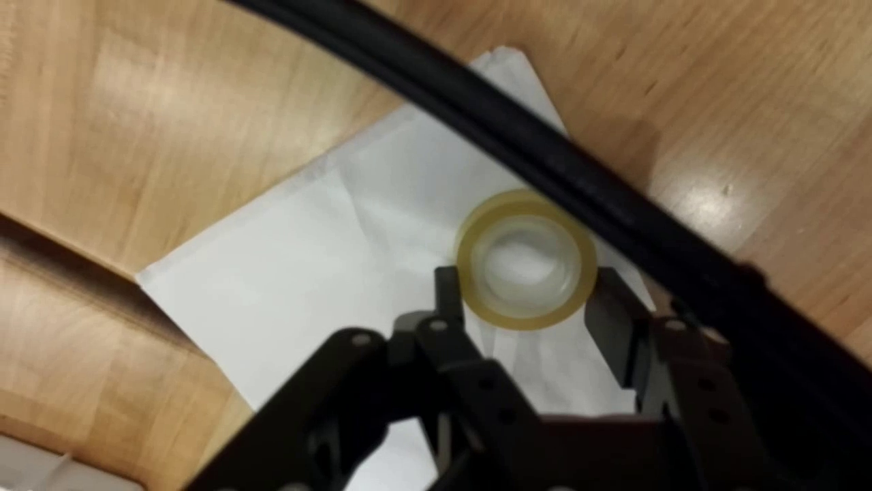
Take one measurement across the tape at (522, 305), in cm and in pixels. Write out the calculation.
Actual size ≈ 4.8 cm
Edges: (463, 223), (580, 307)
Size in the image = sqrt((580 - 463)^2 + (307 - 223)^2) = 144 px
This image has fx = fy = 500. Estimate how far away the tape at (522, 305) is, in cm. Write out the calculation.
Depth = focal length * actual size / size in the image = 500 * 4.8 / 144 = 16.7 cm
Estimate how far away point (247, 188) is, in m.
0.179
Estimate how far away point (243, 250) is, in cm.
18.8
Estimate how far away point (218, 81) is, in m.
0.165
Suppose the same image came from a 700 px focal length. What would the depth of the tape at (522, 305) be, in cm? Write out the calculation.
Depth = focal length * actual size / size in the image = 700 * 4.8 / 144 = 23.3 cm
